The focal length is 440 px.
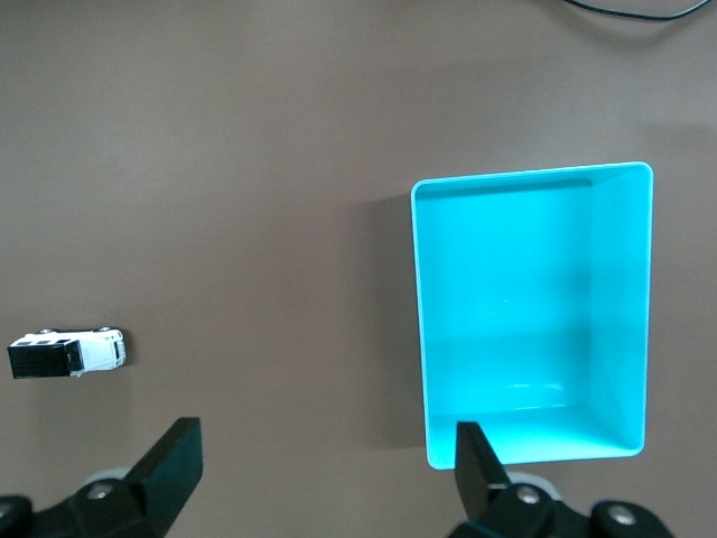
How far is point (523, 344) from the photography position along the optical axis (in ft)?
1.86

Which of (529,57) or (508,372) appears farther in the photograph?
(508,372)

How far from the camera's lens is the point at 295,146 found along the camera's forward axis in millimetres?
525

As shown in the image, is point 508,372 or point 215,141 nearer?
point 215,141

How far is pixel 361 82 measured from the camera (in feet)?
1.68

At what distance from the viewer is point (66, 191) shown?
539mm

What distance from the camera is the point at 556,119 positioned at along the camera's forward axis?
514mm

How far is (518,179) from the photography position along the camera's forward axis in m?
0.48

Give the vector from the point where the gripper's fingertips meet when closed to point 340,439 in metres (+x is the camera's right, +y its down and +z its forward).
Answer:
(-0.018, 0.172, 0.429)

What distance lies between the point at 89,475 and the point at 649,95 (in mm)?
887

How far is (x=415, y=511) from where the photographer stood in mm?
610

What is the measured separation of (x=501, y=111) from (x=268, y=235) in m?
0.32

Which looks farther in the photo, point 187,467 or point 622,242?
point 622,242

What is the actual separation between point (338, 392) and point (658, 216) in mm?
462

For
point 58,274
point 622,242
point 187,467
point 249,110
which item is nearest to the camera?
point 187,467

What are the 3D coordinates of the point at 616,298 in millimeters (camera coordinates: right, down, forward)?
(301, 33, 508)

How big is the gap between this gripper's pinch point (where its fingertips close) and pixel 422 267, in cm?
40.0

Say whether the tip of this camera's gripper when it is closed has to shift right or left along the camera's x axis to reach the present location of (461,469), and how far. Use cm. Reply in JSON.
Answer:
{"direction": "right", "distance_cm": 4.3}

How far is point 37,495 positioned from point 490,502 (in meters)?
0.76

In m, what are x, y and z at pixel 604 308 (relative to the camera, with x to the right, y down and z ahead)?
(0.300, 0.047, 0.531)

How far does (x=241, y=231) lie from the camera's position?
54.4cm

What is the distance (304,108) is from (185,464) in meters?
0.46

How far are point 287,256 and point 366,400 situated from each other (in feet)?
0.72

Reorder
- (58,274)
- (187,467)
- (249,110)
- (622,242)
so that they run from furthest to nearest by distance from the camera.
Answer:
(58,274), (249,110), (622,242), (187,467)

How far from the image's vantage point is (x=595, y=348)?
0.56 m

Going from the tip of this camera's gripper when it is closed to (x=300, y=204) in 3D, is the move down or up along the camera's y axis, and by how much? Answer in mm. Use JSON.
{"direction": "up", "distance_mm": 142}

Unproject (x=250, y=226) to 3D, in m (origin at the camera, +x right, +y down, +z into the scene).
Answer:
(-0.139, -0.055, 0.543)
